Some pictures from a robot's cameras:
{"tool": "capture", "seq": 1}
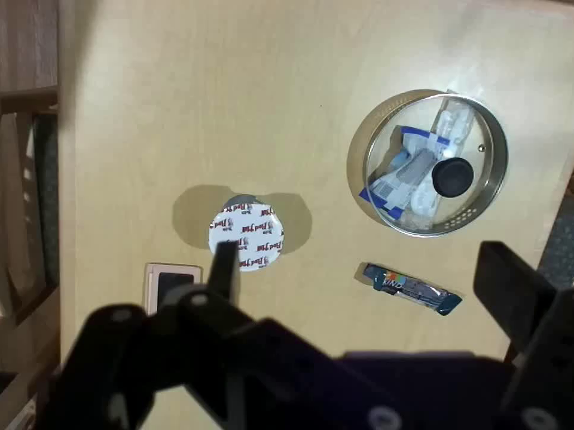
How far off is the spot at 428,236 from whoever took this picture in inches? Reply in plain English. Somewhere near 26.0 in.
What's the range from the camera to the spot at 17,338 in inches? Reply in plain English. The depth is 54.3 in.
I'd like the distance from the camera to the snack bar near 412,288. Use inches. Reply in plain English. About 27.5 in from the camera.
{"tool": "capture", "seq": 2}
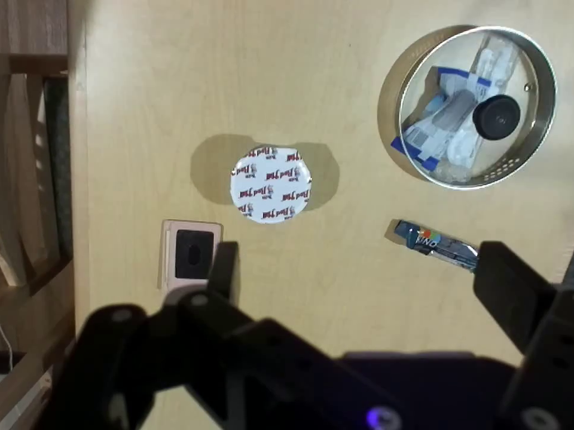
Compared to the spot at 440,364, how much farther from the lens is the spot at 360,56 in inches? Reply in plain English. 18.3 in farther.
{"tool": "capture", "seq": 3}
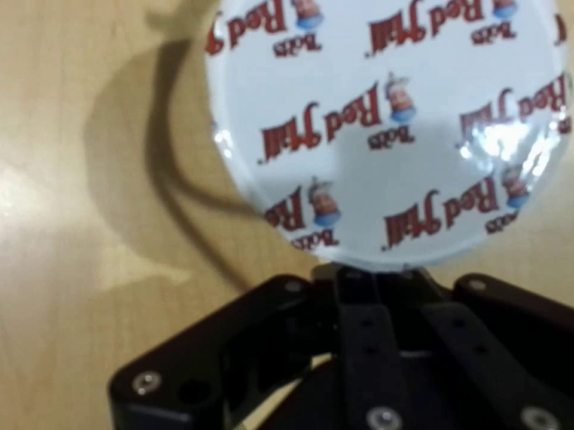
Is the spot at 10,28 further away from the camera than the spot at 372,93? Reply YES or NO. YES
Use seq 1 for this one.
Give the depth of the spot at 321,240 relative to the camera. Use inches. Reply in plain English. 26.1 in or so.
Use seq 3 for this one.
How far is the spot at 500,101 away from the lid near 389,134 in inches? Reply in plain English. Best guess: 1.0 in.
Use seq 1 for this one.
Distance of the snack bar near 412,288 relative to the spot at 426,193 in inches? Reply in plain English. roughly 6.4 in
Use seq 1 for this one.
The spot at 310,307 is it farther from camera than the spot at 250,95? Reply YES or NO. YES
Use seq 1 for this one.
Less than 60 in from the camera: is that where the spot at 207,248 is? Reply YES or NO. YES
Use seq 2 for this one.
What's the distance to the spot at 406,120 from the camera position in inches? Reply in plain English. Approximately 23.3 in.
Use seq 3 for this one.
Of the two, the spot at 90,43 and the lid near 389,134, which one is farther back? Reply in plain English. The spot at 90,43 is the farther one.
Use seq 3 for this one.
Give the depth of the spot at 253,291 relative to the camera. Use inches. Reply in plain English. Estimated at 4.7 in.
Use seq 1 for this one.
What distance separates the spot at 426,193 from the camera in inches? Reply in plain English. It's 24.8 in away.
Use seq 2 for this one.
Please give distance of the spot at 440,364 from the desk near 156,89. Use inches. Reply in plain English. That's roughly 21.1 in.
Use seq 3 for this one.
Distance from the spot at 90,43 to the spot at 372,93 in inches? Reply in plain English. Close to 5.5 in.
